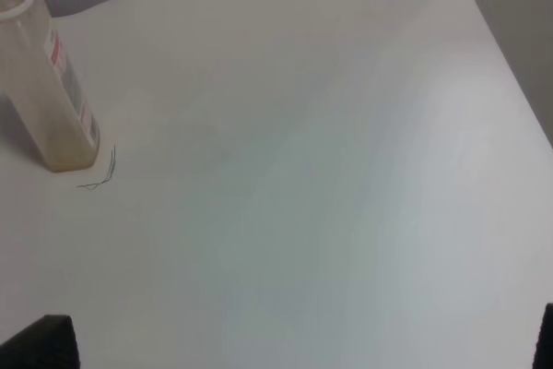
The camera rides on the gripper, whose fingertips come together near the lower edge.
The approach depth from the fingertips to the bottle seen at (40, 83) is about 312 millimetres.
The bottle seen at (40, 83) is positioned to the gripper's left.
